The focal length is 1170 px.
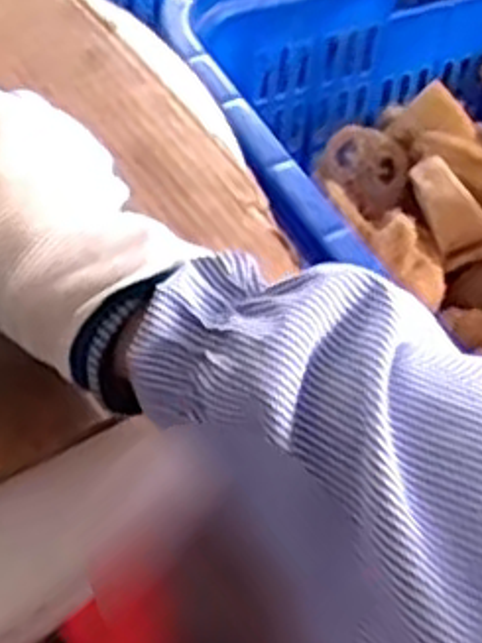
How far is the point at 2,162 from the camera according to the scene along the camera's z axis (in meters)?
0.43

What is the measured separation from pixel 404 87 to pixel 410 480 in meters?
0.73

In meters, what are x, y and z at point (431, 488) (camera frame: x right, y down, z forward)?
(0.056, 0.048, 0.351)

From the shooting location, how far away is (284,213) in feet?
2.31

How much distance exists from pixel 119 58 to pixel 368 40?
0.43m

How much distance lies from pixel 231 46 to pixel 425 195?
0.19 metres

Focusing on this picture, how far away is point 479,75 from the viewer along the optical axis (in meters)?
1.06

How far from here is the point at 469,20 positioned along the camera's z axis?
1019mm

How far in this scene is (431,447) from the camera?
35.7 cm

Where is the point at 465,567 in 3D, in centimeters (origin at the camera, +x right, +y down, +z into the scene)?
(6.3, 6.8, 33.9)

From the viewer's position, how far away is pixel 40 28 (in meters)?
0.60

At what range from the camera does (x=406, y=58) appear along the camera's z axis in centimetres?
101.3

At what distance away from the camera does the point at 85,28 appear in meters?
0.60

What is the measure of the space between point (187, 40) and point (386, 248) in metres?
0.20

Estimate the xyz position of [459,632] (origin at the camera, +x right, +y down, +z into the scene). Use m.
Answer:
(0.060, 0.085, 0.336)

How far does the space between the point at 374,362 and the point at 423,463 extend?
0.04m

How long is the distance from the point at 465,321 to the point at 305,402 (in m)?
0.49

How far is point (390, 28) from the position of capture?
982mm
